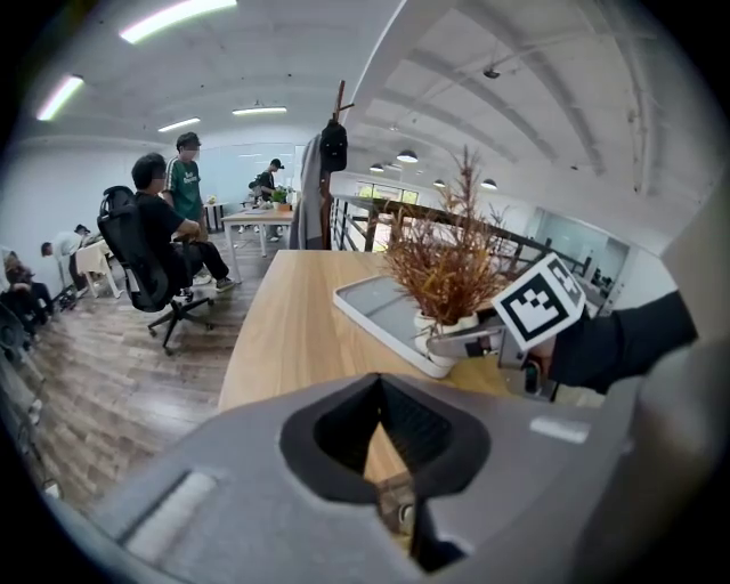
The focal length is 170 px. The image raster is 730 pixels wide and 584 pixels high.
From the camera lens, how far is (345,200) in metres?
1.992

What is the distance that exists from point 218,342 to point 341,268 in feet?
3.920

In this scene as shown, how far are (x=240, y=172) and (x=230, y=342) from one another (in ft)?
15.676

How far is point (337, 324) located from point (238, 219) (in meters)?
1.752

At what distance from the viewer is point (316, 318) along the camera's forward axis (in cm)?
36.9

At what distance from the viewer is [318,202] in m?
0.942

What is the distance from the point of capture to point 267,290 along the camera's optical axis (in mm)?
430

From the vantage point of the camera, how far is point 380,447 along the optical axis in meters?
0.173

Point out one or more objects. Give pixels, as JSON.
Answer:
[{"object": "coat stand", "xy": [339, 100]}, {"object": "pot", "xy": [424, 324]}]

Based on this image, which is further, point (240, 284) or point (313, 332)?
point (240, 284)

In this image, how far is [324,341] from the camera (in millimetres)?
316

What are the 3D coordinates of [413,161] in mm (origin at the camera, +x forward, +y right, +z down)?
(3518, 970, -3085)

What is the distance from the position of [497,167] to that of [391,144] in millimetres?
3593

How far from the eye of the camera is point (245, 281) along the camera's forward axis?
1767 mm

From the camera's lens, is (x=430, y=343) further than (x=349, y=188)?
No

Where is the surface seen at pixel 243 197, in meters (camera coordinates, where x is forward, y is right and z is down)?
(3.638, -3.457, -2.455)

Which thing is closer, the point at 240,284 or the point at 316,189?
the point at 316,189

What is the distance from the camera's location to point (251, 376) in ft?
0.720
